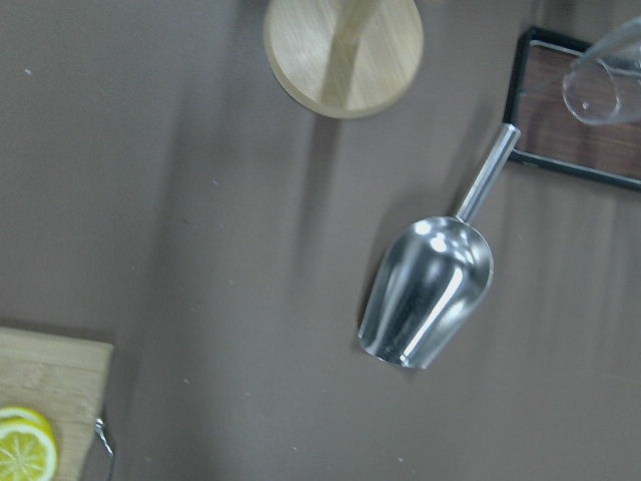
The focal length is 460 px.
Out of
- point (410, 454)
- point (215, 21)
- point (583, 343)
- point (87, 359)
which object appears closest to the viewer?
point (87, 359)

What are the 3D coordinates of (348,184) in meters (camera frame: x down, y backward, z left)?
(-0.050, -0.429, -0.024)

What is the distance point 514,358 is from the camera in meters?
0.455

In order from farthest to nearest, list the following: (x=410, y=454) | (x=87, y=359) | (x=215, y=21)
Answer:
(x=410, y=454)
(x=215, y=21)
(x=87, y=359)

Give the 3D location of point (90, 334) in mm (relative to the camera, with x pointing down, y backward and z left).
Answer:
(81, -394, 197)

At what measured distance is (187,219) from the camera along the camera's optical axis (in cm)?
40.7

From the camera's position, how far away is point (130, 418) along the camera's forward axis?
39.8 centimetres

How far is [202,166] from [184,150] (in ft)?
0.068

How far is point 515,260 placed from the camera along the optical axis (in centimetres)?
45.5

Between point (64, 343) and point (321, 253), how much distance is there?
0.743 feet

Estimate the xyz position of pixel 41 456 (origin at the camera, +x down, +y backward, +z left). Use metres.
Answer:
(0.169, -0.358, 0.218)

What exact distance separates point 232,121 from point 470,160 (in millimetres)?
227

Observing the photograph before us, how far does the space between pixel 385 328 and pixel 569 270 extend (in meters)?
0.204

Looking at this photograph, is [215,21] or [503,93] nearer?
[215,21]

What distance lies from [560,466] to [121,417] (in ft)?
1.387

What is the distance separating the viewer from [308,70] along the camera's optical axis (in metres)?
0.410

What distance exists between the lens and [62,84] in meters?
0.391

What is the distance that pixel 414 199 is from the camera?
0.439 m

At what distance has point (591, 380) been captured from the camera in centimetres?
46.8

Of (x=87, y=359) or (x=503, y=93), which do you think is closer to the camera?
(x=87, y=359)

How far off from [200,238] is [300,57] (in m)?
0.183

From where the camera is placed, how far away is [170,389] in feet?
1.324

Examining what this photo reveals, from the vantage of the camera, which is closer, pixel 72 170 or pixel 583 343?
pixel 72 170
